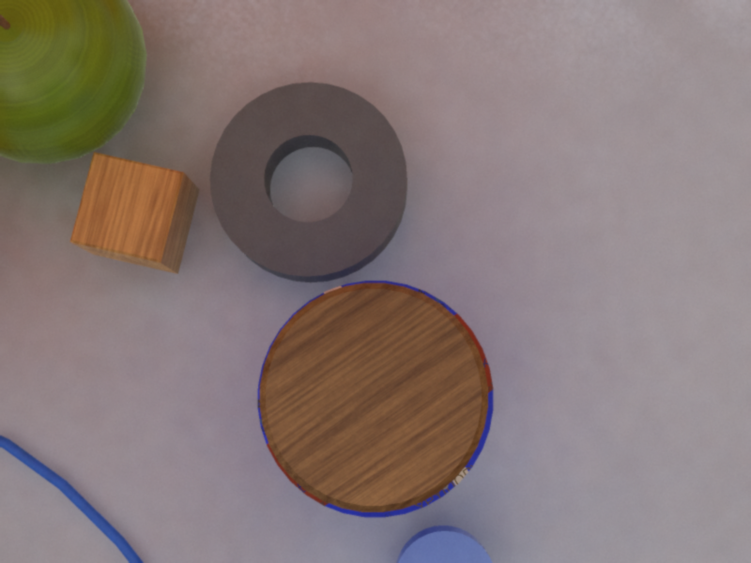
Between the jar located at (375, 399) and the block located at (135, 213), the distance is 13 centimetres.
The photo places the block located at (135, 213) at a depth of 41 centimetres.
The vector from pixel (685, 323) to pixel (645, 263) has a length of 3 centimetres.
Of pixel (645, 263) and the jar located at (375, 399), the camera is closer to the jar located at (375, 399).
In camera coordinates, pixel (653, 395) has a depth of 43 centimetres.
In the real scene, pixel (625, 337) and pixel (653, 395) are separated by 2 centimetres, point to point.
